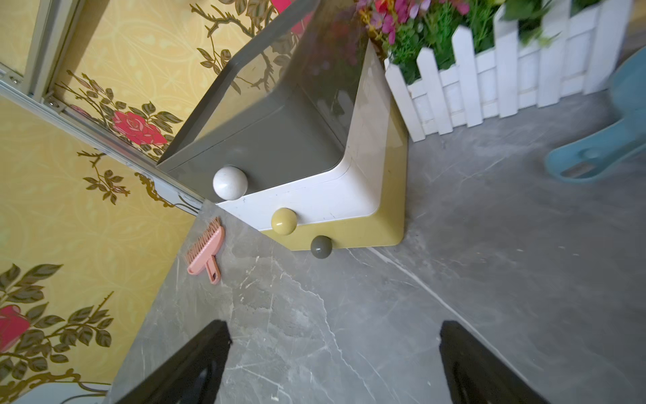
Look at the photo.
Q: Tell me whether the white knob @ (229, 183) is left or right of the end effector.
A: left
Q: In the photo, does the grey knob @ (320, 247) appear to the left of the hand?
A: yes
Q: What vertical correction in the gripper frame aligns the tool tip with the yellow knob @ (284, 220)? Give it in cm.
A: 3.8 cm down
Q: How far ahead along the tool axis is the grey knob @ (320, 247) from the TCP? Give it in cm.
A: about 17.3 cm
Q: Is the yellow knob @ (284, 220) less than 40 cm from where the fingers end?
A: yes
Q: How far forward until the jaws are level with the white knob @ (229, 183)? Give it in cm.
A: about 12.1 cm
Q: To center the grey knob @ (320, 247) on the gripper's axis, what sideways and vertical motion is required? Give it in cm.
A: 1.3 cm left, 8.9 cm down
